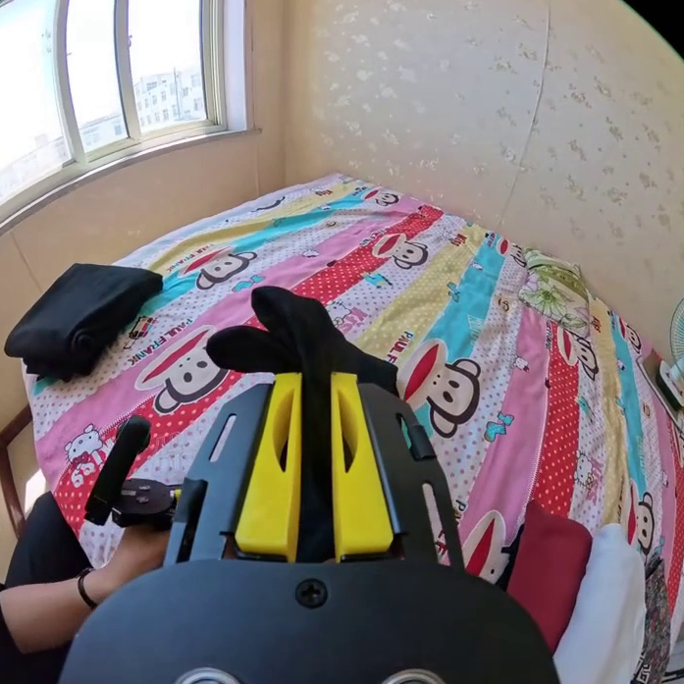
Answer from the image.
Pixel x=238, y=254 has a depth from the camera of 827 mm.
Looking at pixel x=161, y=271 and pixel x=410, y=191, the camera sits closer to pixel x=161, y=271.
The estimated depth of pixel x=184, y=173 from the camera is 1174 mm.
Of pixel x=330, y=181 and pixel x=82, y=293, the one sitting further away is pixel x=330, y=181.
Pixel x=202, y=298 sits 679 mm from the camera.
